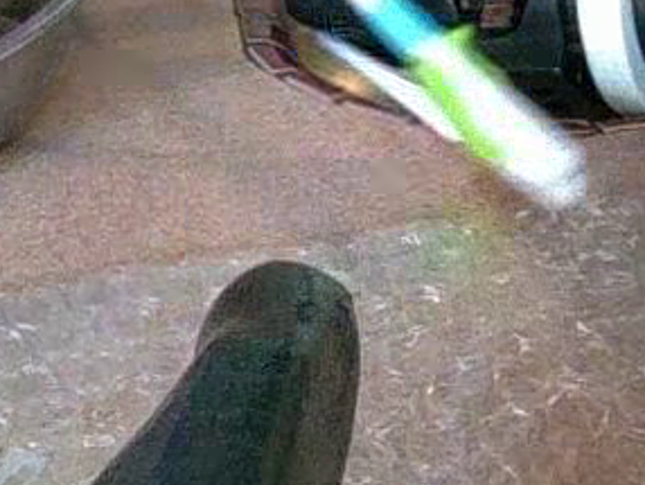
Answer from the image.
What's the distance to point column 84, row 127 from the camera position in cm? Just the number.
21.7
What's the distance to point column 59, row 404 from the camera position in cm? Just the number.
14.7
What's the distance to point column 240, row 312 from the camera position in cm? Just the number.
9.6
What's the distance to point column 637, row 118 from the camera position in cm? Just the number.
20.2
What's the distance to point column 10, row 328 from the camera position in cm? Just the number.
16.3
What's the distance to point column 52, row 206 from the camera position in cm? Just the number.
19.2
What's the depth to point column 531, row 456 in cm? Just the number.
12.8
What is the Euclidean distance between point column 10, row 328 and point column 84, row 127 in cm? Just the number.
6.8
